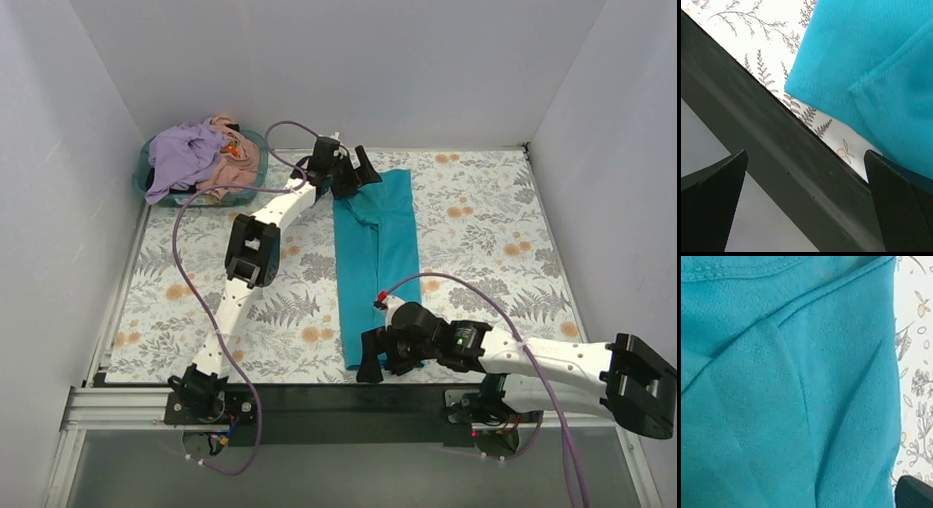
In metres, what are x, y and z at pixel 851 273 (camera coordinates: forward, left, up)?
(0.221, -0.021, 0.050)

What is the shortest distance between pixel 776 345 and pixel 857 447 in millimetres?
68

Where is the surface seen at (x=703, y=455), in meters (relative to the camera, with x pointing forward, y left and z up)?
(0.157, 0.037, -0.026)

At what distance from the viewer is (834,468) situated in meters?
0.213

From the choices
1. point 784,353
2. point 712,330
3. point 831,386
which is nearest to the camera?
point 712,330

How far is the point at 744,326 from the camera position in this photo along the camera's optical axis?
0.180 metres

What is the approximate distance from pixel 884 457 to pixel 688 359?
4.75 inches

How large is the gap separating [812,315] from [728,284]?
45 mm

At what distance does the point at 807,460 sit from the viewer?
198mm

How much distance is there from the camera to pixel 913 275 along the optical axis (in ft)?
0.942

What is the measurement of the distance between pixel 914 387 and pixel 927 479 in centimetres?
6.8

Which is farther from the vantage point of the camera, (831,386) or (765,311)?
(831,386)

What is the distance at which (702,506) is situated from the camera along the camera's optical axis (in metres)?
0.158

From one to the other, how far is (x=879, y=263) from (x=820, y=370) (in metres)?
0.063

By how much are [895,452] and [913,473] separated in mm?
61

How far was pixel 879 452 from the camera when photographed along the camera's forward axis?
0.747 ft

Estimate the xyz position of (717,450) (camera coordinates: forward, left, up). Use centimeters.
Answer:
(16.3, 3.3, -2.5)

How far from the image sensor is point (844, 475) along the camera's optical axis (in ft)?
0.708

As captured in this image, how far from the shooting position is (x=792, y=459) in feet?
0.629

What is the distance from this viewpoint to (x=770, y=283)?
191 mm

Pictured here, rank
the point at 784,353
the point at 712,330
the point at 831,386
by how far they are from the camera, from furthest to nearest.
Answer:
the point at 831,386 → the point at 784,353 → the point at 712,330

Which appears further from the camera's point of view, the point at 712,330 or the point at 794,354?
the point at 794,354
